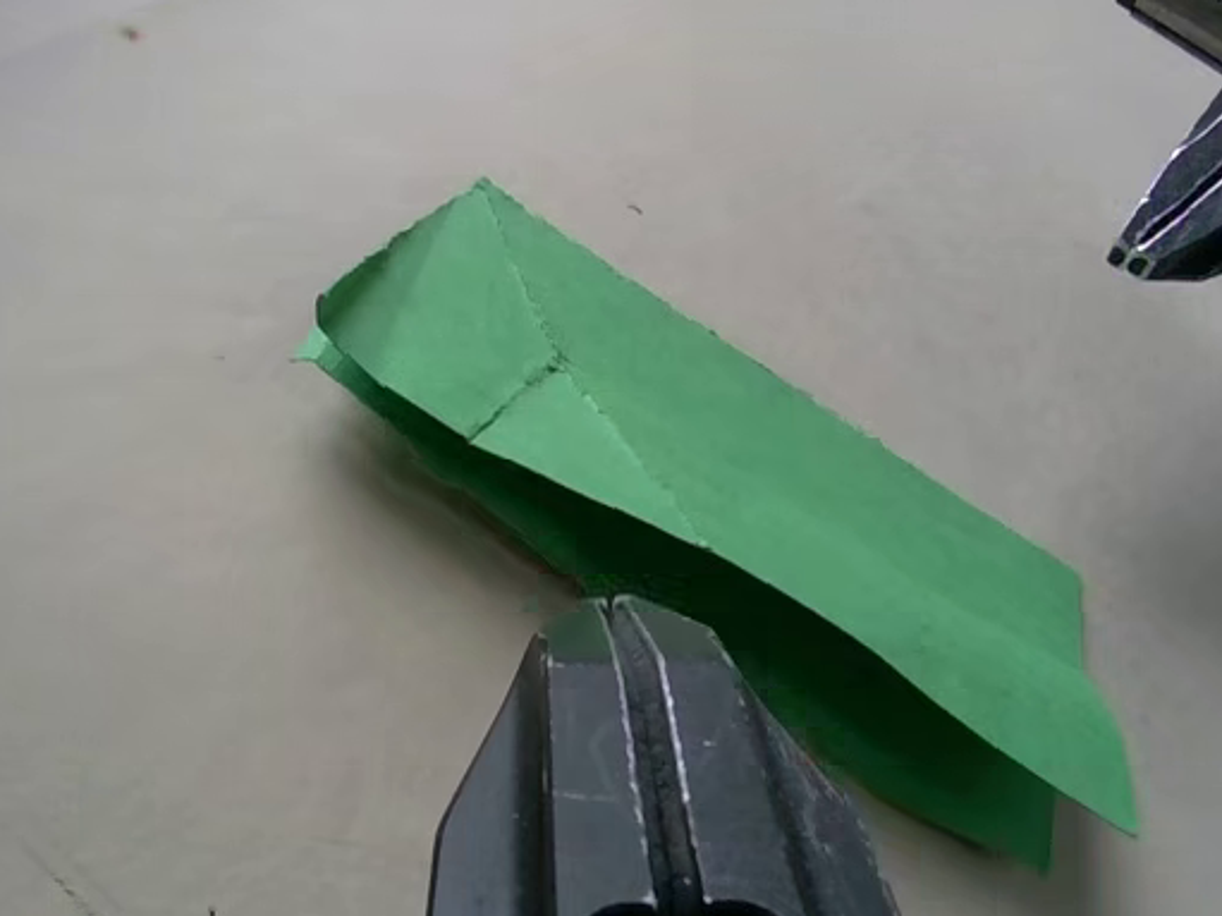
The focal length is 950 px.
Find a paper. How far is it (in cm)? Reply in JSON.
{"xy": [897, 658], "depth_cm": 13.1}
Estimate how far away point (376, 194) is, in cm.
18.3
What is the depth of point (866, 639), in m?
0.13
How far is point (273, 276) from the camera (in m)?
0.17
